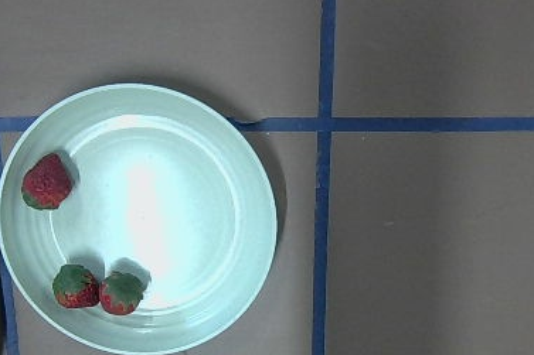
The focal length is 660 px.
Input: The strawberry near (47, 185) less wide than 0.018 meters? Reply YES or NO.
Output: NO
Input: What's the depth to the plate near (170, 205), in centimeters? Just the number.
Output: 48.1
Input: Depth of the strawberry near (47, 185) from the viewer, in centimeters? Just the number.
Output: 44.8
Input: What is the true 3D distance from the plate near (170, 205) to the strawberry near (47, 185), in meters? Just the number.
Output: 0.085
